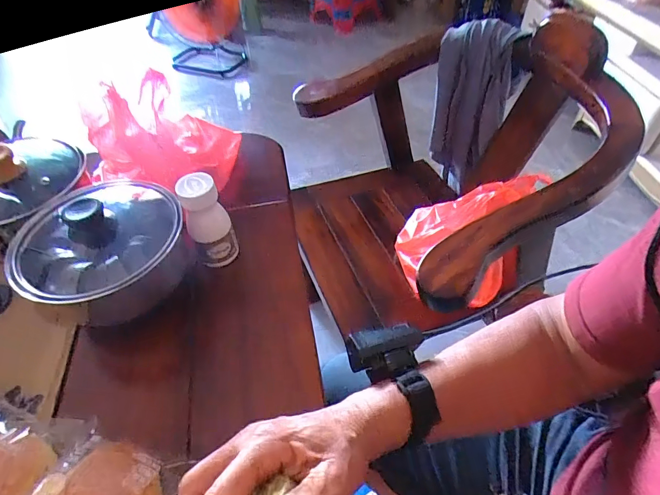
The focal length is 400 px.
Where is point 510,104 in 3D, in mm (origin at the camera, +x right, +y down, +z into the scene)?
(350, -276, 777)

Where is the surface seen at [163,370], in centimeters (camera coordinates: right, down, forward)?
(-21.5, 15.9, 52.0)

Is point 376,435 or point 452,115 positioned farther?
point 452,115

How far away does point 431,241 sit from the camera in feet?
2.218

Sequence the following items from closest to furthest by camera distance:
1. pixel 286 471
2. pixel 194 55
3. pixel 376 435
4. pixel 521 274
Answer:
pixel 286 471, pixel 376 435, pixel 521 274, pixel 194 55

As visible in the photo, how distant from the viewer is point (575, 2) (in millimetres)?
1292

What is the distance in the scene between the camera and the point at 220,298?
1.721ft

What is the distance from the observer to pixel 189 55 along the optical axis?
7.585ft

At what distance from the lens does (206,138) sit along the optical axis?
59.9 cm

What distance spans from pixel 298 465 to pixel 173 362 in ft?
1.025

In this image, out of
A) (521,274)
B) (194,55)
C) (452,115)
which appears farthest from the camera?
(194,55)

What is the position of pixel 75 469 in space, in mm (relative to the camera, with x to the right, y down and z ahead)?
(-190, 165, 300)

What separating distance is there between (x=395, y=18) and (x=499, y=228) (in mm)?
1142

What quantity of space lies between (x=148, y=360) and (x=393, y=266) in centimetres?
47.0

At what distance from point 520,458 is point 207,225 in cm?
45.9

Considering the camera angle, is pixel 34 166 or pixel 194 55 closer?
pixel 34 166

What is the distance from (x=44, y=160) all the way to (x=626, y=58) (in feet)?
4.749

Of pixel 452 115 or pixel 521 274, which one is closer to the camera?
pixel 521 274

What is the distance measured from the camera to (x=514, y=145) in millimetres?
777

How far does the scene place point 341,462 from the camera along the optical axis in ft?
0.889

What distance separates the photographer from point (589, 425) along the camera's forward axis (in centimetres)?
48.1

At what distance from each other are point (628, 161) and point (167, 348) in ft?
2.152

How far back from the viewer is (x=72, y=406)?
0.472m
